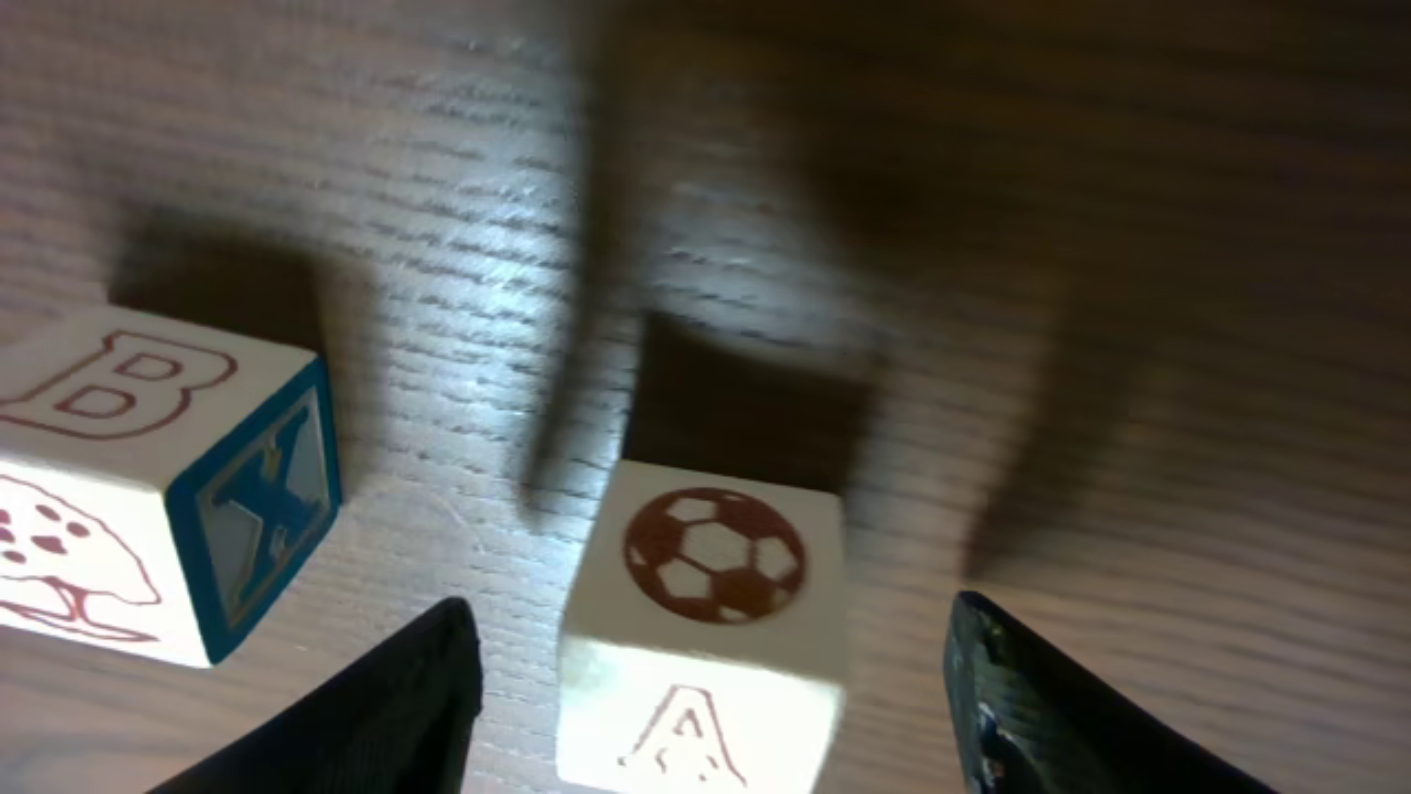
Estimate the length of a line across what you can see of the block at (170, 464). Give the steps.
Real span ≈ 4.1 cm
Edge pixels: (170, 320), (170, 660)
Span in pixels = 660 − 320 = 340 px
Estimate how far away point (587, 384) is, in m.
0.092
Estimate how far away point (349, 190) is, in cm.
8.2
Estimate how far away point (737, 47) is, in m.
0.069
